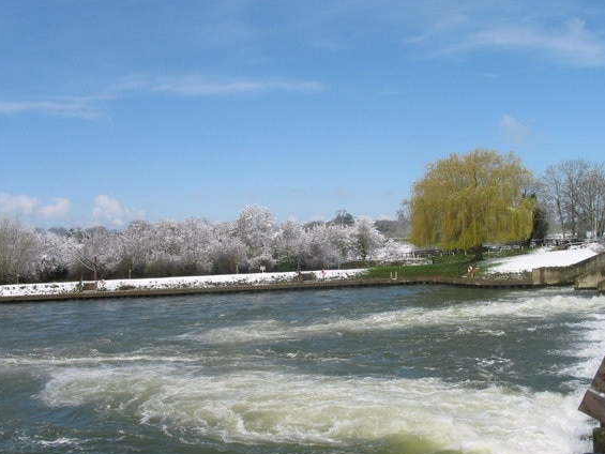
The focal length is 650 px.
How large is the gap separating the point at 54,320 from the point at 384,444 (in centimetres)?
3086

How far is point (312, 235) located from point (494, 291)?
34.0 meters

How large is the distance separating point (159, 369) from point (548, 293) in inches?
1061

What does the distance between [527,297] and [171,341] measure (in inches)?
843

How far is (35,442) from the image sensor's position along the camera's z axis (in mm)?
13356

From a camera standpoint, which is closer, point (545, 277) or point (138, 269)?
point (545, 277)

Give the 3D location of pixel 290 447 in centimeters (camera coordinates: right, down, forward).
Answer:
(-22, 407, 1201)

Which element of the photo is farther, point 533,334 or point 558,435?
point 533,334

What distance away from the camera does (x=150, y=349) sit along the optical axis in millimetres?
24535

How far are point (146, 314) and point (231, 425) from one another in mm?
27625

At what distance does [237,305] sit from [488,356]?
83.0ft

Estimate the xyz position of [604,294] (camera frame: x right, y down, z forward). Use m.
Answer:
(16.40, 3.69, 35.37)

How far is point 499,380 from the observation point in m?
16.2

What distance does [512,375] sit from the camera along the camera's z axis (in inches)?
657

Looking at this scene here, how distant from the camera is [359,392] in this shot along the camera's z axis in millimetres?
15426

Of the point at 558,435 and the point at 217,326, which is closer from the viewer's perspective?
the point at 558,435

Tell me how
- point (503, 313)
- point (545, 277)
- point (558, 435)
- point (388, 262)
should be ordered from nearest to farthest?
point (558, 435), point (503, 313), point (545, 277), point (388, 262)

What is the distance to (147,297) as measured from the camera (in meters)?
54.9

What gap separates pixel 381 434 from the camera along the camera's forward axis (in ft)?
40.5

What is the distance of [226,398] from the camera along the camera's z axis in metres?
15.5

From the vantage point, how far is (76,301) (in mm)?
53983

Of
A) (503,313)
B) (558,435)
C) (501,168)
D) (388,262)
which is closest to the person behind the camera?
(558,435)

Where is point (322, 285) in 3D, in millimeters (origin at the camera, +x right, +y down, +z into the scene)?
(1739, 4994, 55765)
